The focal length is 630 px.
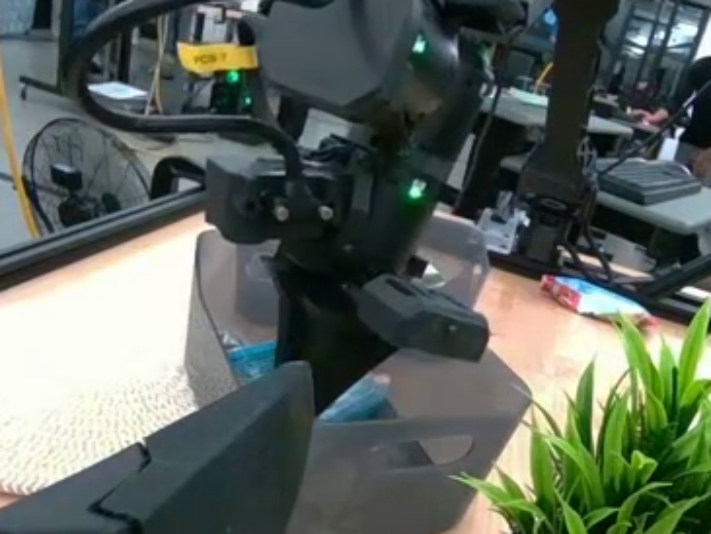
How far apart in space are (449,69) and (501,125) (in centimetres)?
90.4

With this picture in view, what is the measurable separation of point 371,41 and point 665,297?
612mm

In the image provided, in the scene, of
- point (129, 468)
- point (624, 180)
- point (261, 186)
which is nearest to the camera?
point (129, 468)

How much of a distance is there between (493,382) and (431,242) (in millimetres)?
262

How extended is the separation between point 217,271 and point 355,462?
180mm

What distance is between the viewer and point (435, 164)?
0.289 metres

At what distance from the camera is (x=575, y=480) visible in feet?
0.689

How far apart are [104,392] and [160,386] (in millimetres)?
30

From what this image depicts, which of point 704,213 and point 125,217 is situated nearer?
point 125,217

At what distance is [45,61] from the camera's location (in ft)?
17.806

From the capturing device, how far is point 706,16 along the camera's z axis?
325.2cm

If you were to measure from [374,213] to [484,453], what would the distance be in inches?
5.08

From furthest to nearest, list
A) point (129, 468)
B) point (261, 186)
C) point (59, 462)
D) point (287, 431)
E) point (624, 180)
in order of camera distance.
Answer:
1. point (624, 180)
2. point (59, 462)
3. point (261, 186)
4. point (287, 431)
5. point (129, 468)

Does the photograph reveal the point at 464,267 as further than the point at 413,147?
Yes

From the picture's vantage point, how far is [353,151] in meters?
0.288

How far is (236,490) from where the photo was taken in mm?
82

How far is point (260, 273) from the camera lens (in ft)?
1.414

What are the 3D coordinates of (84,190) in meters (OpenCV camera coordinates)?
(-0.796, -0.231, 2.048)

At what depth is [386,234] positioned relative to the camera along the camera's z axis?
11.25 inches

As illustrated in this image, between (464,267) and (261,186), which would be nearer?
(261,186)

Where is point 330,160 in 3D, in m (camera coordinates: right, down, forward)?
(-0.010, -0.048, 0.293)

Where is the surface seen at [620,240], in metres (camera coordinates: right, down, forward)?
(0.449, -0.045, 1.016)

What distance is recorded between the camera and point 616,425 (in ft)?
0.714
